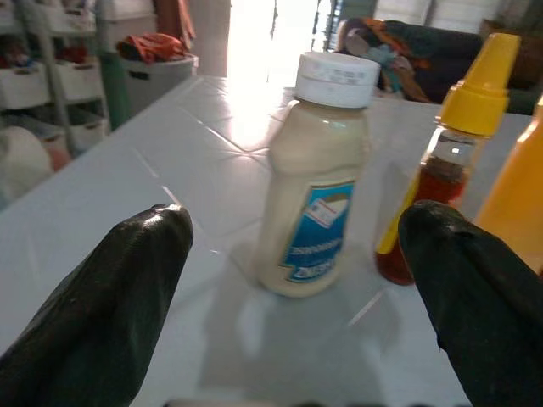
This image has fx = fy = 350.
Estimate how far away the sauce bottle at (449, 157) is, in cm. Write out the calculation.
Actual size ≈ 2.8 cm
Edges: (427, 147), (472, 167)
Apparent size = √((472 − 427)² + (167 − 147)²) = 49 px
Distance from the camera = focal length × actual size / apparent size = 350 × 2.8 / 49 = 20.0 cm
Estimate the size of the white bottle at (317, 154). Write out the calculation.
Actual size ≈ 13.6 cm
Edges: (283, 294), (343, 55)
Apparent size = √((343 − 283)² + (294 − 55)²) = 246 px
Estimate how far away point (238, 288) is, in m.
0.23
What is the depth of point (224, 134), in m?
0.46
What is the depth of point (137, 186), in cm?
32.8
